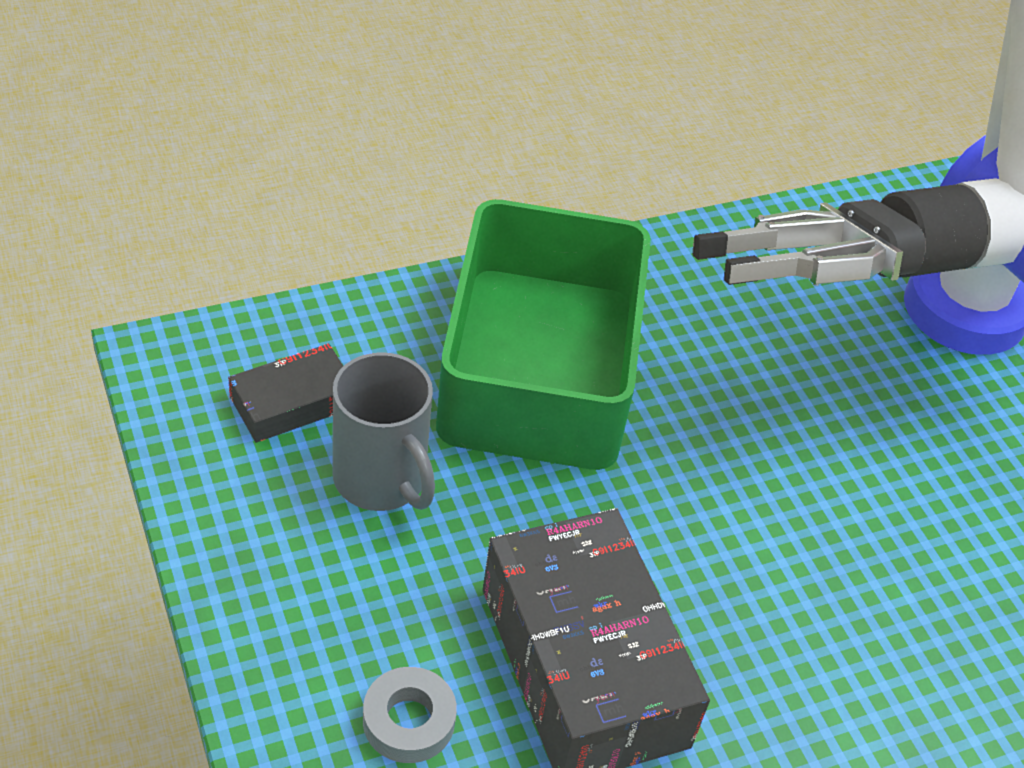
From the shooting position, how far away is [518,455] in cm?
120.0

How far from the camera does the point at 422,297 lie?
4.307ft

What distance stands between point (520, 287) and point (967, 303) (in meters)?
0.400

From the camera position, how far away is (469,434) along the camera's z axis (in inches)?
46.80

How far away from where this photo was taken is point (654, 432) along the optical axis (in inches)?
48.56

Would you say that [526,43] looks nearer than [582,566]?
No

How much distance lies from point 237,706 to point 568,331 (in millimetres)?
451

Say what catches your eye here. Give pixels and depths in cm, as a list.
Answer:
- bin [545,332]: 129.4 cm

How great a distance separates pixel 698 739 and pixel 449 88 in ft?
5.679

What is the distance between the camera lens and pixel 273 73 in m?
2.560

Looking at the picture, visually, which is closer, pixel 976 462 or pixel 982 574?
pixel 982 574

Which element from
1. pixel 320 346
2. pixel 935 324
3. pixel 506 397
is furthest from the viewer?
pixel 935 324

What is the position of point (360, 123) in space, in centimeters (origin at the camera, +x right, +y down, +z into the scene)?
(-25.6, -44.1, 249.2)

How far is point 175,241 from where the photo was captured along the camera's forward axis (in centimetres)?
226.3

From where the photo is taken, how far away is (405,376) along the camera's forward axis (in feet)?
3.726

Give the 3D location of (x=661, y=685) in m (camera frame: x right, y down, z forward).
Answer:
(0.101, 0.203, 0.993)

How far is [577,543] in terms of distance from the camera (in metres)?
1.065

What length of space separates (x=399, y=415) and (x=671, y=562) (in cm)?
24.3
